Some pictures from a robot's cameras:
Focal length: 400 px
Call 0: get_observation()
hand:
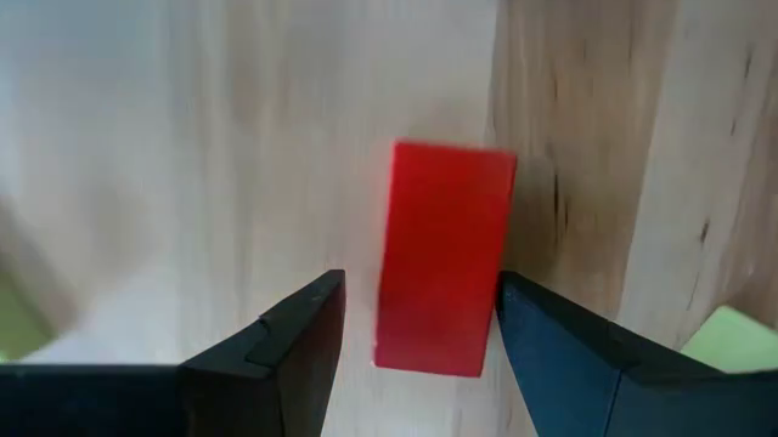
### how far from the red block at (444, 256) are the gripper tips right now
About 19 millimeters

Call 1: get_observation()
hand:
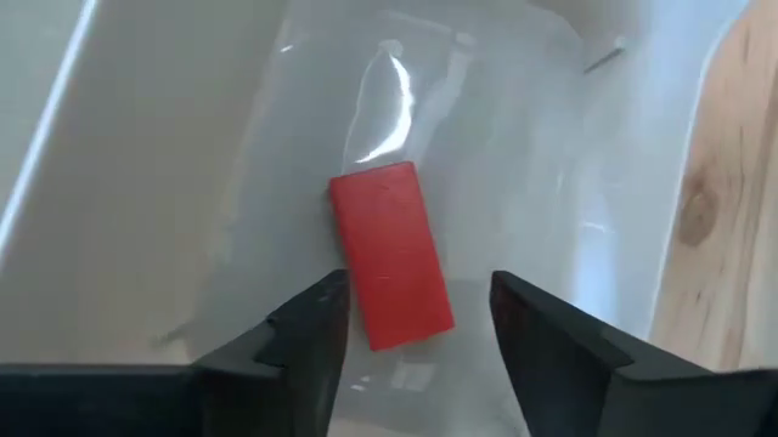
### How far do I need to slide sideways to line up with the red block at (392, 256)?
Left 10 millimeters

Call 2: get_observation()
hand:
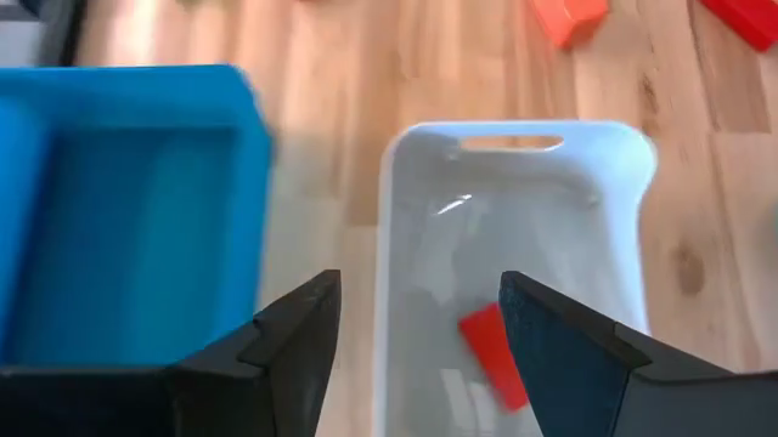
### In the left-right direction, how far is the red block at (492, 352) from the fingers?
Right 52 millimeters

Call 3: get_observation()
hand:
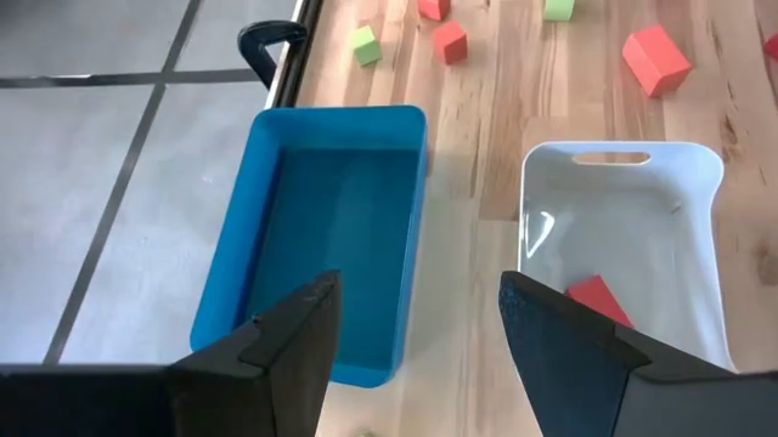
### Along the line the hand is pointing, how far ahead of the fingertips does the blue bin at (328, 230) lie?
About 295 millimeters

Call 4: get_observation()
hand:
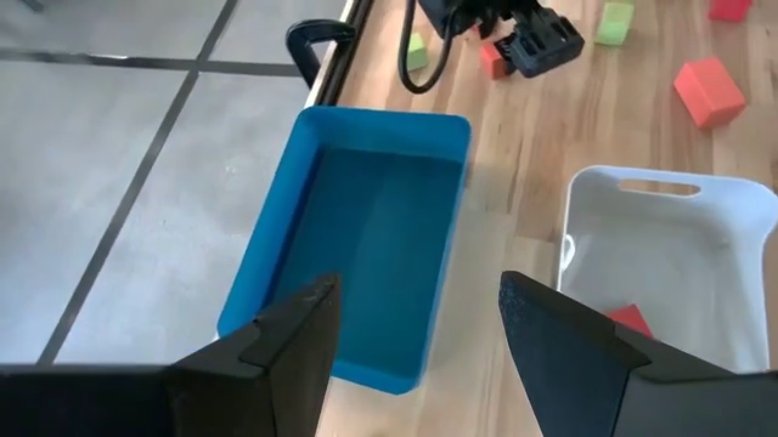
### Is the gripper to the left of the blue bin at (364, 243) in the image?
No

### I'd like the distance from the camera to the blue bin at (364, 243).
About 416 millimeters

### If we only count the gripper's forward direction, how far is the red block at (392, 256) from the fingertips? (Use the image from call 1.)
About 24 millimeters

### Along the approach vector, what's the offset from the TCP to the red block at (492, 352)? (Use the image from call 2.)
About 106 millimeters

